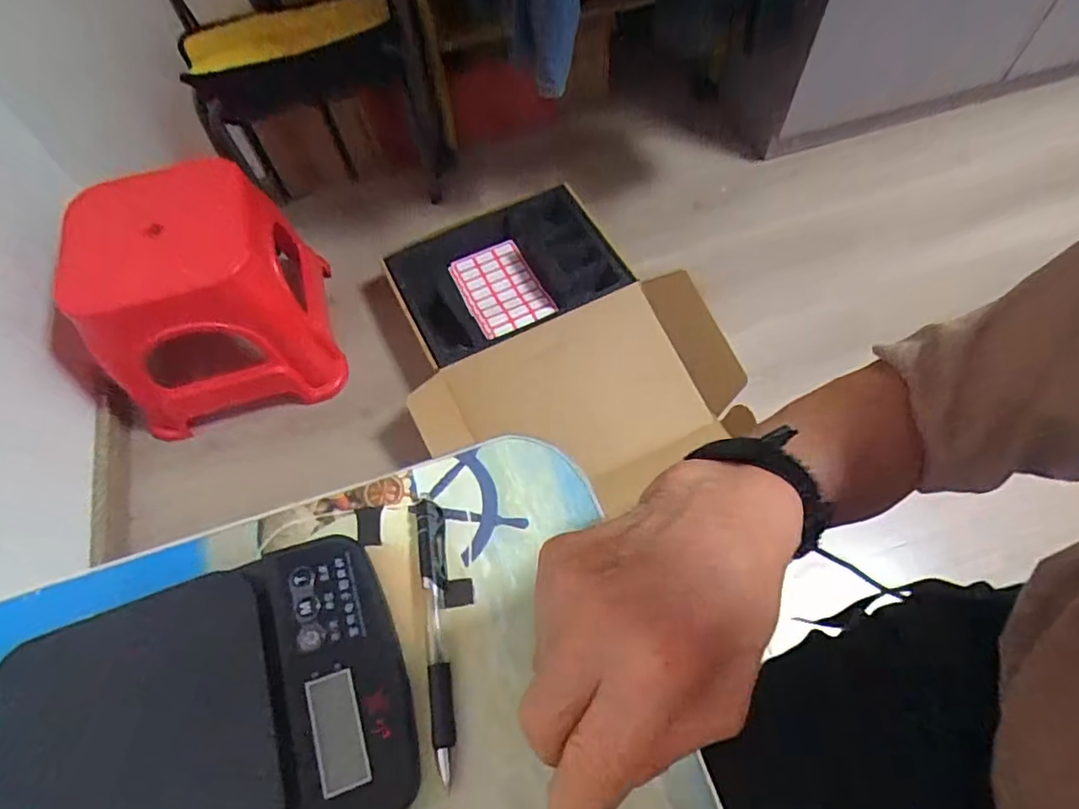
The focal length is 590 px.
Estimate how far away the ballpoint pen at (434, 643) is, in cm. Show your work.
Edge pixels: (426, 499), (450, 787)
Real size across the line of sight ≈ 14.8 cm
Apparent size = √((450 - 426)² + (787 - 499)²) = 289 px
Depth = focal length · real size / apparent size = 590 · 14.8 / 289 = 30.2 cm
